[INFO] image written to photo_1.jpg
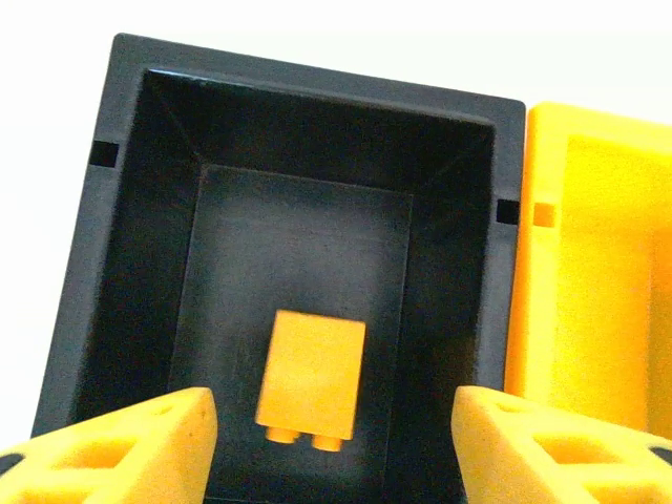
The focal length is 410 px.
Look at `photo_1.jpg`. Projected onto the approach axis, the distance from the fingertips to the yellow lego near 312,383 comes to 2 inches.
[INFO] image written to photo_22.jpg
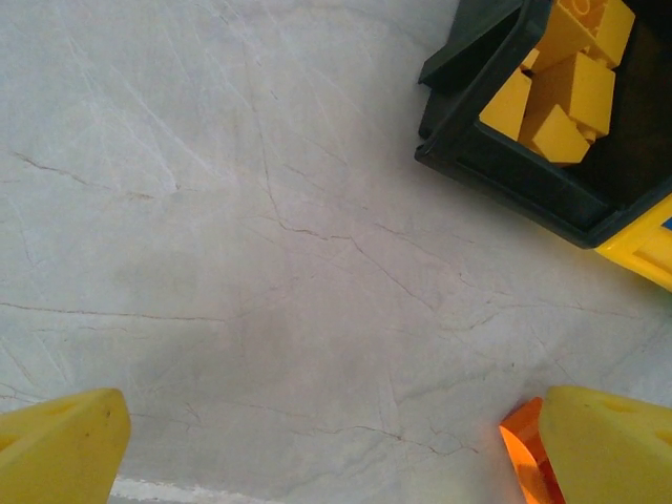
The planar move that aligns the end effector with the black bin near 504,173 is 3 inches to the right and 1 inch up.
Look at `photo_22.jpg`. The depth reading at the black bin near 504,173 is 8 inches.
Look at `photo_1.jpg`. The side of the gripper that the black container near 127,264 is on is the left.
